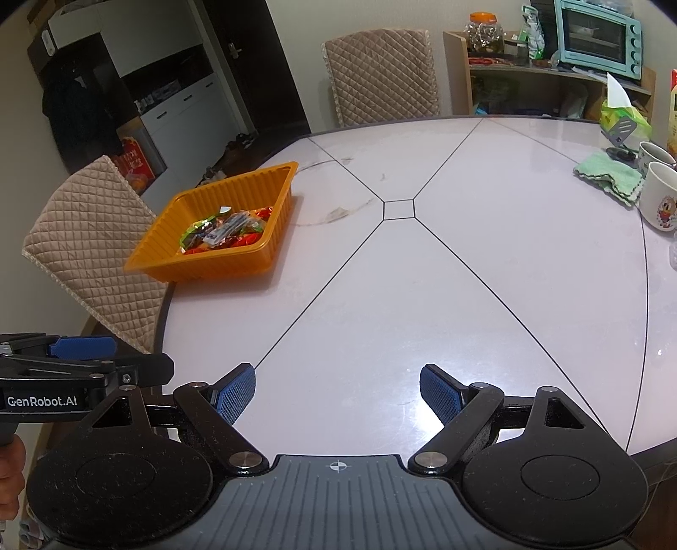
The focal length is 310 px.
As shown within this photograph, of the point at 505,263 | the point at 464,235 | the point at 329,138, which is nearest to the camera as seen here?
the point at 505,263

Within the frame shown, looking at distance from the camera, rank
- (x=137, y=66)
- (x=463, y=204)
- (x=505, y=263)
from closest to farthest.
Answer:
(x=505, y=263), (x=463, y=204), (x=137, y=66)

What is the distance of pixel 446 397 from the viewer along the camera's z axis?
4.15 inches

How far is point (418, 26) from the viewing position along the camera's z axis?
994mm

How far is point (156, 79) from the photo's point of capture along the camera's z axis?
1.841 meters

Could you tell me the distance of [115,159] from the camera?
1.795 m

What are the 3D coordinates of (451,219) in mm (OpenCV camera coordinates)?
(154, -100, 407)

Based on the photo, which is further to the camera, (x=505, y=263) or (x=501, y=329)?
(x=505, y=263)

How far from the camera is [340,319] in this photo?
13.73 inches

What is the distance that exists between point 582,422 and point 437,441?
4.3 centimetres

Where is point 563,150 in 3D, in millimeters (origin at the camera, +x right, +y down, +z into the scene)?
(448, -282, 465)

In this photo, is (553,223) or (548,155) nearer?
(553,223)

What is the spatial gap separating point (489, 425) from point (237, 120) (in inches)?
138.64

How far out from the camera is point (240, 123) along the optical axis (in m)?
2.898

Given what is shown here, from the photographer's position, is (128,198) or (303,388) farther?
(128,198)

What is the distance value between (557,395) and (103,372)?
0.618 feet

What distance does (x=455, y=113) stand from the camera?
122.3 cm

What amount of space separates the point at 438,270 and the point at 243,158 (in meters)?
2.886

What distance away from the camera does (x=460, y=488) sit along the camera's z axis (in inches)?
1.91

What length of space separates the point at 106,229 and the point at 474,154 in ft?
3.382

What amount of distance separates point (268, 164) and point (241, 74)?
282.8cm

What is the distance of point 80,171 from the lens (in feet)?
2.248

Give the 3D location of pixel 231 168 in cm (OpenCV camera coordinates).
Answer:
(-98.5, -113.3, 262.0)
